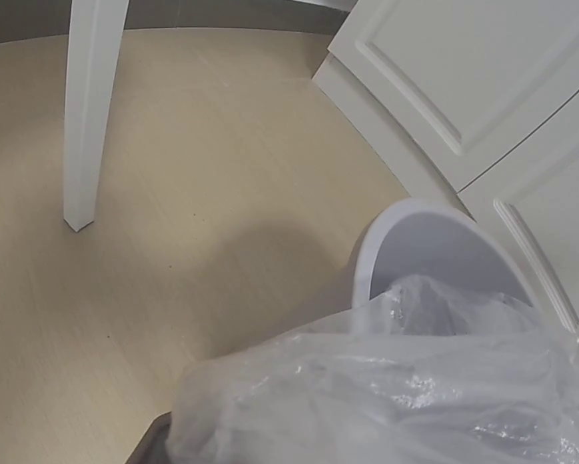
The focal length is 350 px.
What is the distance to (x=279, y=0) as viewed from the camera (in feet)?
2.572

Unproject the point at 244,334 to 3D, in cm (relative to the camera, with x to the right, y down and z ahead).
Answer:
(-4.8, 11.5, 37.8)

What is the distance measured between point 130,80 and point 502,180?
2.160ft

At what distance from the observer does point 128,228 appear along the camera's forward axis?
0.362 meters

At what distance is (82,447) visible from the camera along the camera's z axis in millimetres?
231

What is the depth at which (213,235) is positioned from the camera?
423mm

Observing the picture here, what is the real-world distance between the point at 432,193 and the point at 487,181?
11.9 centimetres

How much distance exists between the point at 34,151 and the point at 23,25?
27.5 centimetres

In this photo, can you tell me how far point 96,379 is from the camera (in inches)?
10.52

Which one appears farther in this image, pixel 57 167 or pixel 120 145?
pixel 120 145

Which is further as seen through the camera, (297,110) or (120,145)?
(297,110)

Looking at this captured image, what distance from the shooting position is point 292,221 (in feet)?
1.675

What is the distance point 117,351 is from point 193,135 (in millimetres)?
335

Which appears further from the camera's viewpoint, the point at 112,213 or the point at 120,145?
the point at 120,145

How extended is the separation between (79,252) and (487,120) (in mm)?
664

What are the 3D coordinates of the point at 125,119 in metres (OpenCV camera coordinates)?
(-0.229, -0.167, 0.444)

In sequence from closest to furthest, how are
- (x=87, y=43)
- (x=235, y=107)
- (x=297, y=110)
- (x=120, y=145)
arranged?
1. (x=87, y=43)
2. (x=120, y=145)
3. (x=235, y=107)
4. (x=297, y=110)

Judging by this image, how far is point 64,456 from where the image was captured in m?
0.218

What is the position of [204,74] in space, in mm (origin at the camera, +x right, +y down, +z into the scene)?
(-147, -297, 599)

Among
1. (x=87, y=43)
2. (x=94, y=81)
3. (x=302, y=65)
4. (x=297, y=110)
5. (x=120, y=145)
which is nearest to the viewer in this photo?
(x=87, y=43)

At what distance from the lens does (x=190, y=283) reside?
0.373m

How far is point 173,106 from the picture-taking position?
509mm

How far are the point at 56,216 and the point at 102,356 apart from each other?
0.166 metres
